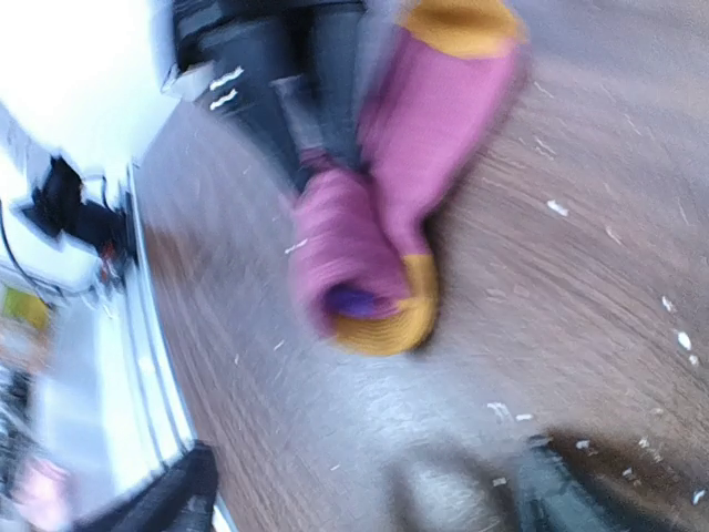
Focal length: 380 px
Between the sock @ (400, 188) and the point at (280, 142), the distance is 52 mm.
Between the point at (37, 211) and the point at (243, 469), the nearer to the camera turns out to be the point at (243, 469).
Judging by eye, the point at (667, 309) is 86 mm from the camera.
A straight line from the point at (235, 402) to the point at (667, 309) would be 190 mm long.
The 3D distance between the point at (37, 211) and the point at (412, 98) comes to 393 mm.
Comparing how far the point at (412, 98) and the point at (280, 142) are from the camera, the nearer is the point at (280, 142).
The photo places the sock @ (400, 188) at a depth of 153 mm.
